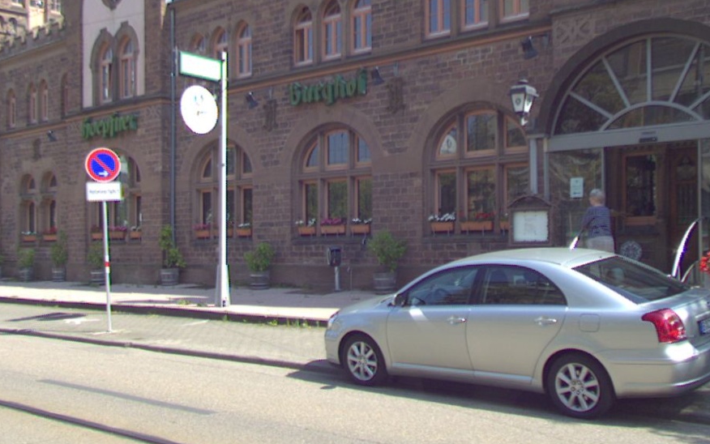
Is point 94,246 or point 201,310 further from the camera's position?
point 94,246

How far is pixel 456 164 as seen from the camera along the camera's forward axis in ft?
55.7

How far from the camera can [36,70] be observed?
28053 mm

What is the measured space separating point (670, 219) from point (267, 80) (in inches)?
422

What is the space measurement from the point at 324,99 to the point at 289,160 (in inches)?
74.1

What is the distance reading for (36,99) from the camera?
92.4 ft

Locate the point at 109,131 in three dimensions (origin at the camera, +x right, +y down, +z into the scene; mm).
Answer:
(-7323, -2599, 23995)

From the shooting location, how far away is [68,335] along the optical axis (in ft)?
48.1

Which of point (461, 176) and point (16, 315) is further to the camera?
point (16, 315)

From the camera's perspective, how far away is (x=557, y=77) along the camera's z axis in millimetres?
12634

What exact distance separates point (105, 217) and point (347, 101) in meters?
9.98

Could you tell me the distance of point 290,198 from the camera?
20.1 m

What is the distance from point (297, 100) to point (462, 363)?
12.4 m

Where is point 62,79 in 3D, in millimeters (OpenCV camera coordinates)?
(-9848, -4633, 27123)

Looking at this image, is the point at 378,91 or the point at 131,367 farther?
the point at 378,91

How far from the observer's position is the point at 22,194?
2899 centimetres

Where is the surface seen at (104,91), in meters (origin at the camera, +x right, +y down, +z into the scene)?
(-7.73, -3.90, 25.00)

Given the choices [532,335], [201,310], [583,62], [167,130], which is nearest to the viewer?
[532,335]

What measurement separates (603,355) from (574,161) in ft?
26.4

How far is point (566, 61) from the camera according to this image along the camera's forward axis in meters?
12.6

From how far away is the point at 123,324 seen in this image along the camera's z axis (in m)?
16.2

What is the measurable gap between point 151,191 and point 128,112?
2541mm

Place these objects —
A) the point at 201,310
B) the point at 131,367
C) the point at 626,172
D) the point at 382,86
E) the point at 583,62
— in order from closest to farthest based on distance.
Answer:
the point at 131,367
the point at 583,62
the point at 626,172
the point at 201,310
the point at 382,86
